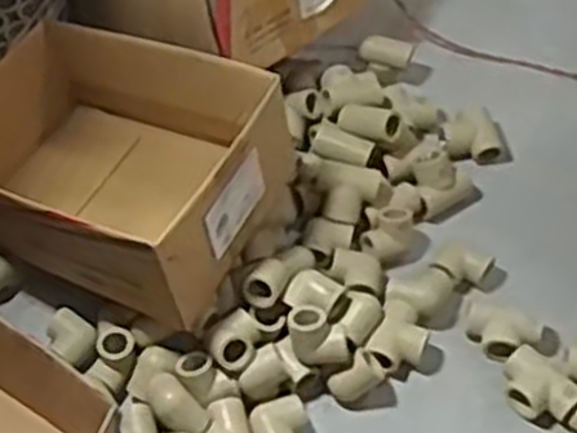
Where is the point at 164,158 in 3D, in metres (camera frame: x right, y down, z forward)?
(-0.130, -0.061, 0.975)

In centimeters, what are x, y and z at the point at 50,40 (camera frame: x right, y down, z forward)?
(-25.7, -19.1, 98.9)

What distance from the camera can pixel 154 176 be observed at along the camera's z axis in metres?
0.964

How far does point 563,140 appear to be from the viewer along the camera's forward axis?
3.676 feet

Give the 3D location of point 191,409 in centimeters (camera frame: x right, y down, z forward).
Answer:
(-8.5, 16.6, 81.9)

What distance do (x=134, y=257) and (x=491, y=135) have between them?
0.500 m

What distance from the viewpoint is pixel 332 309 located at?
884 millimetres

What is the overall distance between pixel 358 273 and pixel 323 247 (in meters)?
0.044

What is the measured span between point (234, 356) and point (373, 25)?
53.6 cm

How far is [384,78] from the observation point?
3.781ft

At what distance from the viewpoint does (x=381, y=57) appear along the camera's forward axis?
114.6cm

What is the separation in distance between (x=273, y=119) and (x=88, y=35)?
259mm

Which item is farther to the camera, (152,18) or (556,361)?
(152,18)

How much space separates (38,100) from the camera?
99.6cm

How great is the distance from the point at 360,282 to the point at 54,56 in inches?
15.84

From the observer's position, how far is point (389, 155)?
1.057 meters

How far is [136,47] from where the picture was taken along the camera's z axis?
0.982 meters

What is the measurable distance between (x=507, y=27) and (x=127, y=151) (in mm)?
524

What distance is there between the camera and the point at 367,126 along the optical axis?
103.0 centimetres
